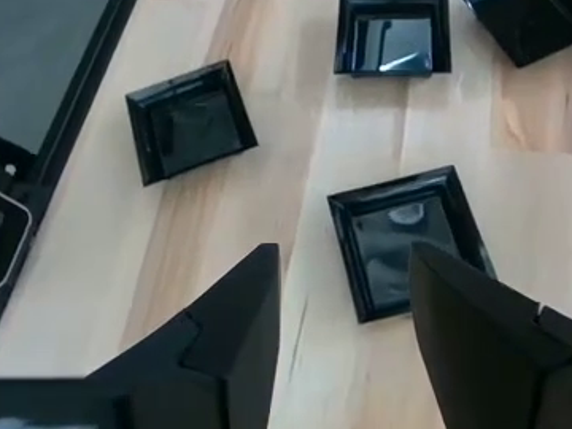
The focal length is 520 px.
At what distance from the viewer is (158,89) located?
293mm

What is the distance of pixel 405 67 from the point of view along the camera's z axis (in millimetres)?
278

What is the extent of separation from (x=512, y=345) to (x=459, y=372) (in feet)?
0.061

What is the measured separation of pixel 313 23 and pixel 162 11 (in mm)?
103

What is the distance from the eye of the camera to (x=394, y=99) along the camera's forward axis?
0.282 metres

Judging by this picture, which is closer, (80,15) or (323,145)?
(323,145)

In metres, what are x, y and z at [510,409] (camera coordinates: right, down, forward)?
(0.030, 0.026, 0.069)

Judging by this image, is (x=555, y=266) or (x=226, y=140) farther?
(x=226, y=140)

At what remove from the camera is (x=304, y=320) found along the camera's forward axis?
24.5cm

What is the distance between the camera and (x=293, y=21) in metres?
0.316

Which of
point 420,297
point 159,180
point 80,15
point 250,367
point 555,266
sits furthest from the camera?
point 80,15

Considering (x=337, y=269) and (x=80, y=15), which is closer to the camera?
(x=337, y=269)

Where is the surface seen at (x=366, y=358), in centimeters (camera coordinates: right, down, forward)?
(3.6, 6.4, 23.4)

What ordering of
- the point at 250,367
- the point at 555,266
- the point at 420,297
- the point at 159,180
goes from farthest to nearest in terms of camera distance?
the point at 159,180
the point at 555,266
the point at 420,297
the point at 250,367

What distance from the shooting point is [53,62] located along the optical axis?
1.556 meters

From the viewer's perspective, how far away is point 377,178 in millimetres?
266

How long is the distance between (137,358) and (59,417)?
0.088 feet

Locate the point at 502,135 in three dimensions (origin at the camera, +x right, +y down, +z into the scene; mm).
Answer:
(113, -41, 263)

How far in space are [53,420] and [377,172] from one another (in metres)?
0.242

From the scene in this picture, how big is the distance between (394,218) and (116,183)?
154 millimetres

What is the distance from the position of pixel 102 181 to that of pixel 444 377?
0.806ft

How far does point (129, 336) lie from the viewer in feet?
0.843

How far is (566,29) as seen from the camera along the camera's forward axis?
0.888 ft
